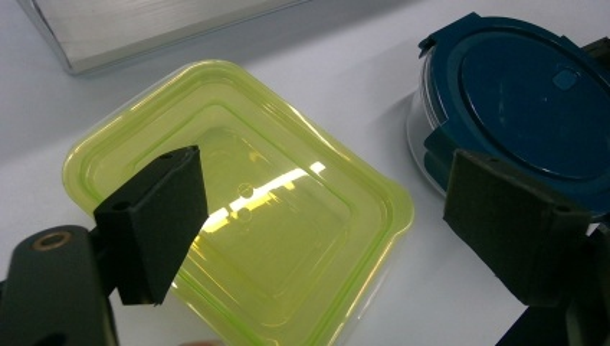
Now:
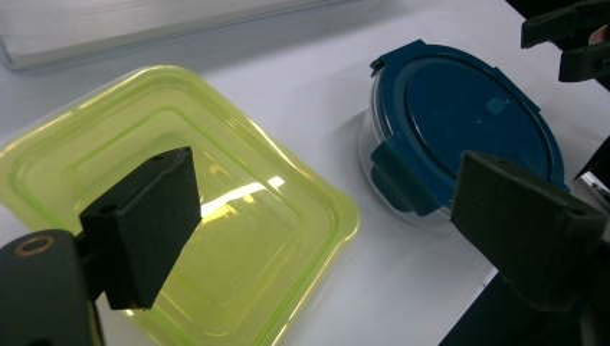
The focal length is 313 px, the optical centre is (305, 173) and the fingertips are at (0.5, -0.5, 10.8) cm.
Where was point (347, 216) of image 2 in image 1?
[400, 208]
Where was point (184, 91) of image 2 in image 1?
[230, 84]
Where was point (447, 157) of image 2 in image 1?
[509, 140]
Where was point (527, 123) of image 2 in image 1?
[603, 97]
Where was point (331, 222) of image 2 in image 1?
[384, 214]
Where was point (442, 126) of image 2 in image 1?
[502, 106]
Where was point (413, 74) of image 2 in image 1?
[468, 51]
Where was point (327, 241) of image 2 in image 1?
[380, 233]
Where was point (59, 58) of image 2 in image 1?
[111, 60]
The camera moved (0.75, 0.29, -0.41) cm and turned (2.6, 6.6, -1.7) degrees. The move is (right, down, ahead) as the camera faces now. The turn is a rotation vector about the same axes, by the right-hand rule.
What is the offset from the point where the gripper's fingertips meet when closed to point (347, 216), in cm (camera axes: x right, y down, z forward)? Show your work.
Same point in image 1: (400, 208)
Lens distortion: small
Corrected for the turn = (400, 208) rotated by (-2.6, -6.6, 1.7) degrees = (361, 224)
Parallax in x = 361 - 347 = 14 px
Pixels from centre = 361 - 305 = 56 px
Depth = (focal length * move right - pixels from centre * move ahead) / parallax = (313 * 0.75 - 56 * (-0.41)) / 14 = (234.75 - (-22.96)) / 14 = 257.71 / 14 = 18.4 cm
Right of the camera = (x - centre x) * depth / focal length = (347 - 305) * 18.4 / 313 = 2.5 cm
Down from the camera = (y - centre y) * depth / focal length = (216 - 173) * 18.4 / 313 = 2.5 cm
Offset = (right, down, depth) - fingertips = (2.5, 2.5, 18.4) - (0.5, -0.5, 10.8) = (2.0, 3.0, 7.6) cm
Between the fingers? no
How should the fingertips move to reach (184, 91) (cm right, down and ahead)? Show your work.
Same point in image 1: (230, 84)
Lens distortion: small
Corrected for the turn = (230, 84) rotated by (-2.6, -6.6, 1.7) degrees = (194, 94)
Parallax in x = 194 - 184 = 10 px
Pixels from centre = 194 - 305 = -111 px
Depth = (focal length * move right - pixels from centre * move ahead) / parallax = (313 * 0.75 - (-111) * (-0.41)) / 10 = (234.75 - 45.51) / 10 = 189.24 / 10 = 18.9 cm
Right of the camera = (x - centre x) * depth / focal length = (184 - 305) * 18.9 / 313 = -7.3 cm
Down from the camera = (y - centre y) * depth / focal length = (91 - 173) * 18.9 / 313 = -5.0 cm
Offset = (right, down, depth) - fingertips = (-7.3, -5.0, 18.9) - (0.5, -0.5, 10.8) = (-7.8, -4.5, 8.1) cm
Between the fingers? no
